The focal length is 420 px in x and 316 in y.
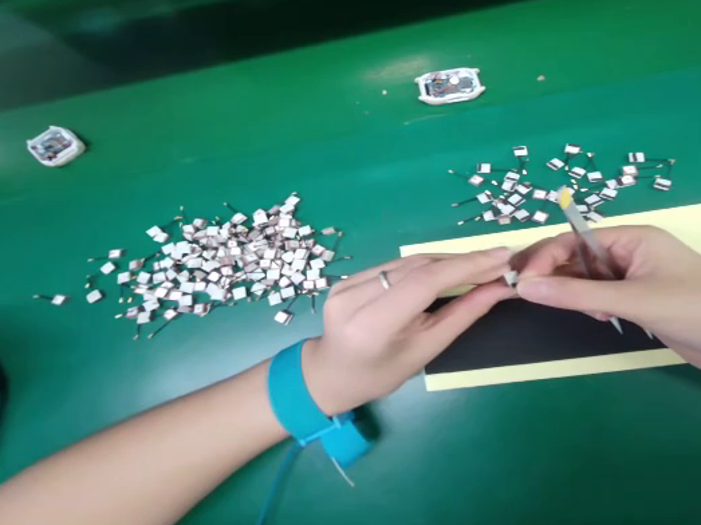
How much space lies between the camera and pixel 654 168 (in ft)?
0.777

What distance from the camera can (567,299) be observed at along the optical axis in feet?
0.590

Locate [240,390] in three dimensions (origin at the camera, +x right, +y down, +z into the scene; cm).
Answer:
(-5.4, 8.3, 25.7)

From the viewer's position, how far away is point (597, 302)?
0.174 metres

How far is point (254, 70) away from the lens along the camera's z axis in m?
0.365

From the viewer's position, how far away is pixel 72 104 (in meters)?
0.422

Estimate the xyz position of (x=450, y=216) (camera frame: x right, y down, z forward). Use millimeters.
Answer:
(68, -41, 273)

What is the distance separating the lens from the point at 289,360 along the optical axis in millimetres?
244

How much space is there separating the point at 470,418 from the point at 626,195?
7.86 inches

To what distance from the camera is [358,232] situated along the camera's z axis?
0.291 m

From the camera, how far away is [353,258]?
0.954 feet

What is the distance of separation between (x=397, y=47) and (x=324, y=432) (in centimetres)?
36.9

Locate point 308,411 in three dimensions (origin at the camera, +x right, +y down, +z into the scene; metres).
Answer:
(-0.016, 0.089, 0.233)

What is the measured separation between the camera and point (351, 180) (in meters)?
0.301
